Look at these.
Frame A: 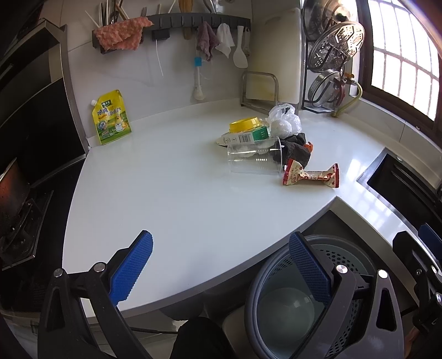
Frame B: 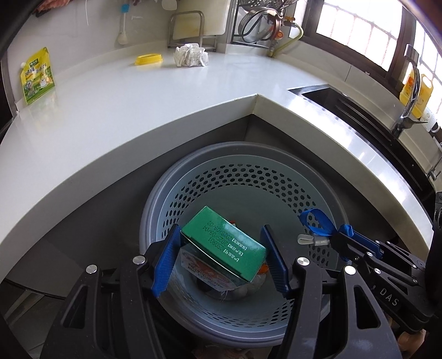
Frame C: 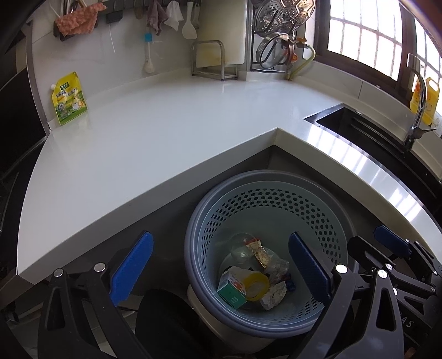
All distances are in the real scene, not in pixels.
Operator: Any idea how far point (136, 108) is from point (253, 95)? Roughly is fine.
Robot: 0.32m
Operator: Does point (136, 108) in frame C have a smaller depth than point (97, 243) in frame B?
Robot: no
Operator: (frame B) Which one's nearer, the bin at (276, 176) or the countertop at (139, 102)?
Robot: the countertop
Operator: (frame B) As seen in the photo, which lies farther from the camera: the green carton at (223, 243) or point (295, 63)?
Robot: point (295, 63)
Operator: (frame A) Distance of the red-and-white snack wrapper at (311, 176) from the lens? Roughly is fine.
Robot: 0.28m
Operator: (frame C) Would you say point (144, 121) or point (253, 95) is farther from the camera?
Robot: point (253, 95)
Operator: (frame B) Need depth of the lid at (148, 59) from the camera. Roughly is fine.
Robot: 0.30m
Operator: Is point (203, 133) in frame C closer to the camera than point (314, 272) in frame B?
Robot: no
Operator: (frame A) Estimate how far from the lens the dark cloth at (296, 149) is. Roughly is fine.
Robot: 0.31m
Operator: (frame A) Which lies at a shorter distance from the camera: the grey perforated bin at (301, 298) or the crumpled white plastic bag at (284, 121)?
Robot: the crumpled white plastic bag
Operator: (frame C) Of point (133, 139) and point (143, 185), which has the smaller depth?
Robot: point (143, 185)
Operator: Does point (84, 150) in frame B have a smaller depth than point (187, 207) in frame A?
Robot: yes
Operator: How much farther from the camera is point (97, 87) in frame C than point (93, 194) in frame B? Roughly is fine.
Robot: 0.31m
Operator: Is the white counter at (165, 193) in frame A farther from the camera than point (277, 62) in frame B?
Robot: no
